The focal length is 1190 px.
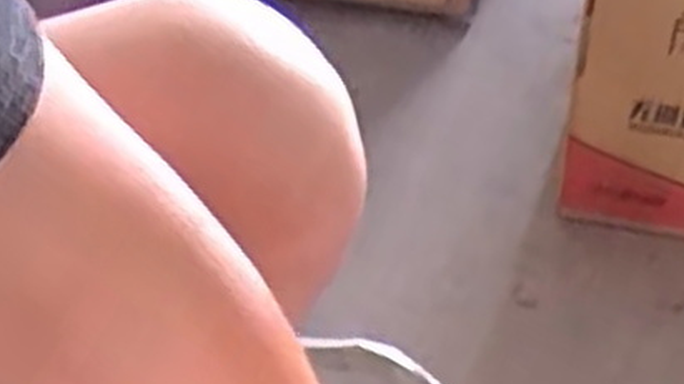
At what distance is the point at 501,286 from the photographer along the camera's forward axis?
1.071m

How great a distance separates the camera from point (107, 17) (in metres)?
0.429

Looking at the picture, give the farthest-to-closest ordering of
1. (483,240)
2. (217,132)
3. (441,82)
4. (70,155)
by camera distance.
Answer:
(441,82)
(483,240)
(217,132)
(70,155)

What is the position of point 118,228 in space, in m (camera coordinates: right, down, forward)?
(-0.060, 0.010, 0.325)

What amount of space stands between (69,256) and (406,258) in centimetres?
79.3

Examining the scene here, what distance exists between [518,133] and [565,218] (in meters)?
0.229

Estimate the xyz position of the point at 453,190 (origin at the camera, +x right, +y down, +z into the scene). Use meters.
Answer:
(0.110, -0.002, 1.168)

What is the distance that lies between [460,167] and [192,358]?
2.969ft

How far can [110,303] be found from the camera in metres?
0.321

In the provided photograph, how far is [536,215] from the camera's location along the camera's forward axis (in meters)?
1.135

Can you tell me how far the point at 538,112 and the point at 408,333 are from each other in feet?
1.483

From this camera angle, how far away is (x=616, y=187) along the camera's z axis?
111.4cm

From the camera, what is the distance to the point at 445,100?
1.391 metres

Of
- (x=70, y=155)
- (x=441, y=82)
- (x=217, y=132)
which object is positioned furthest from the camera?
(x=441, y=82)

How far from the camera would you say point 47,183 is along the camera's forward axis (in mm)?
309

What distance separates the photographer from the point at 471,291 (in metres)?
1.074

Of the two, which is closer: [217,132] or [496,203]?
[217,132]

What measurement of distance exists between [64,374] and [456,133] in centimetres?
101.5

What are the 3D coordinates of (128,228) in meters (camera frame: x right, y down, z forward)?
(-0.058, 0.010, 0.328)

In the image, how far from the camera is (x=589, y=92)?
107.8 cm

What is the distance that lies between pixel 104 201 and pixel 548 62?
1212mm

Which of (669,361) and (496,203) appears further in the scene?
(496,203)

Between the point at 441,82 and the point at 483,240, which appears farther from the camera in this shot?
the point at 441,82
